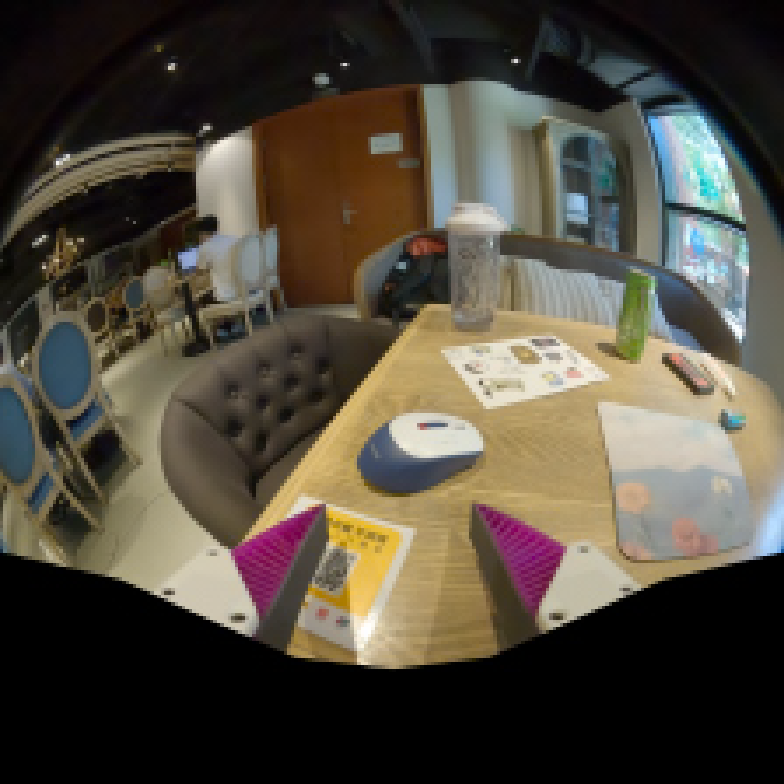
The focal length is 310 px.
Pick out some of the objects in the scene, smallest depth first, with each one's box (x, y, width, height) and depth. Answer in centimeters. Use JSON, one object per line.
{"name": "yellow QR code card", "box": [298, 504, 115, 147], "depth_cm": 17.7}
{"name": "blue and white computer mouse", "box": [357, 413, 126, 81], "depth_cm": 23.9}
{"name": "green bottle", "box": [616, 270, 42, 90], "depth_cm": 36.0}
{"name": "white sticker sheet", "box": [441, 336, 168, 74], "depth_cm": 39.2}
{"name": "clear plastic tumbler", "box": [444, 203, 64, 129], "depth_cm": 39.7}
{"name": "brown tufted armchair", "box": [161, 315, 238, 231], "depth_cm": 56.4}
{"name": "striped pillow", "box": [504, 256, 168, 84], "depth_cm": 108.7}
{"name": "striped pillow", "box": [497, 256, 17, 56], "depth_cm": 120.5}
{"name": "black backpack", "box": [378, 238, 74, 91], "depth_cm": 123.0}
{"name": "blue upholstered chair", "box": [200, 231, 70, 115], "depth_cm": 217.3}

